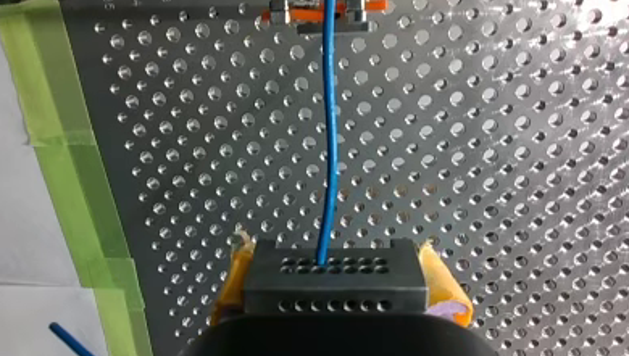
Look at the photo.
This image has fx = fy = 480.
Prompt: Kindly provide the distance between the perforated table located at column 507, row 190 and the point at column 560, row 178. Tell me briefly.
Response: Somewhere around 1.4 inches.

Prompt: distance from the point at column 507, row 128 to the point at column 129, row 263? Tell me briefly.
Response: 11.7 inches

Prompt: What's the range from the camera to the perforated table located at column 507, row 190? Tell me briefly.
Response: Estimated at 12.9 inches.

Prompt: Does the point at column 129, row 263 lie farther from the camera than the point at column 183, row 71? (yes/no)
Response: yes

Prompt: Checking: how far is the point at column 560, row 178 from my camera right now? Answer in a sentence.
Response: The camera is 12.7 inches from the point at column 560, row 178.

